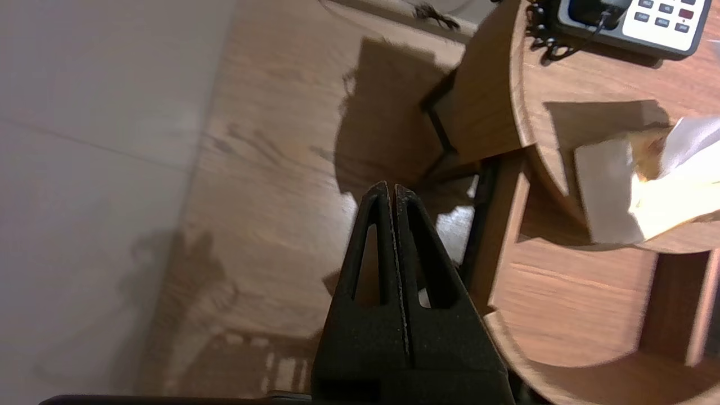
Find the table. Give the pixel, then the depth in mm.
column 590, row 73, 358mm

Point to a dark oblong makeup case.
not in the image

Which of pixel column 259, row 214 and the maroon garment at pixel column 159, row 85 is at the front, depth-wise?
can't see any maroon garment

